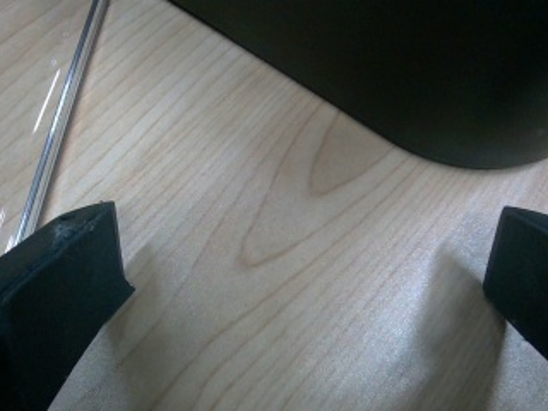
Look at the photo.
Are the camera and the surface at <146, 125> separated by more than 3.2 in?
Yep
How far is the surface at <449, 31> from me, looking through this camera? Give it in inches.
About 3.0 in
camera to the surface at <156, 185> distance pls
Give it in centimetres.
About 10.6 cm
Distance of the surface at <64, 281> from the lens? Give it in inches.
About 2.5 in
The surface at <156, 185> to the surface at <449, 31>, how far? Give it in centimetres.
About 8.1 cm
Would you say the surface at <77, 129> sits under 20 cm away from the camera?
Yep
